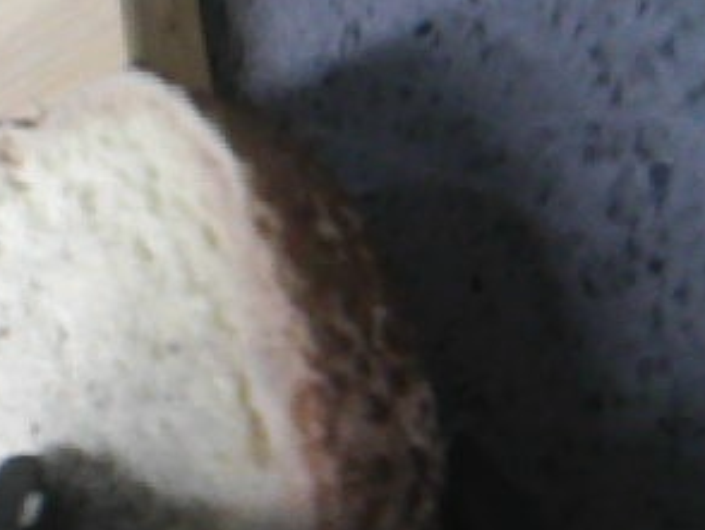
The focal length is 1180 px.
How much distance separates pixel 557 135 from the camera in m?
0.131

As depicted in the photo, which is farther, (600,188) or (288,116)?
(288,116)

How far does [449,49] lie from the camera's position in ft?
0.463

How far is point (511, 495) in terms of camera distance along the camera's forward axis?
103 mm

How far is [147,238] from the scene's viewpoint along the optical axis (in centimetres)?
11.7

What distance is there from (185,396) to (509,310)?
0.130ft

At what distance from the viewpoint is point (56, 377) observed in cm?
12.2

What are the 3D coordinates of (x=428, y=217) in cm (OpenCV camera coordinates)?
(0.9, -0.6, 13.9)

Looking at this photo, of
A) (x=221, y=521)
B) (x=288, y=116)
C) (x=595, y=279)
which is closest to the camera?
(x=221, y=521)

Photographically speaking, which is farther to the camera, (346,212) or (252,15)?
(252,15)

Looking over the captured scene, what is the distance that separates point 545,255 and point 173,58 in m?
0.056

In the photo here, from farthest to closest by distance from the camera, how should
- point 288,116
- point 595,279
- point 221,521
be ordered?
point 288,116 > point 595,279 > point 221,521

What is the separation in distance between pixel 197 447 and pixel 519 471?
3.8cm

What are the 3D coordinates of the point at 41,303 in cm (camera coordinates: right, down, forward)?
(-3.3, 0.4, 12.5)

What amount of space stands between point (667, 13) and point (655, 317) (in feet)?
0.105

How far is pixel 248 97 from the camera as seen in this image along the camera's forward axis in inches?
6.21

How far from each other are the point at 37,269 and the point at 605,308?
0.060 m

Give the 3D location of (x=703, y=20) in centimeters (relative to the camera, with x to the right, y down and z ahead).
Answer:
(3.6, -2.5, 12.5)

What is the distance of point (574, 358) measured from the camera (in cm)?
12.7

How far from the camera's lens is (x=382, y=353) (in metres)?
0.106

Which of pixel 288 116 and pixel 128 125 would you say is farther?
pixel 288 116

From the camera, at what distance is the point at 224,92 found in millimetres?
161

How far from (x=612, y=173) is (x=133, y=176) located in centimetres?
5.0
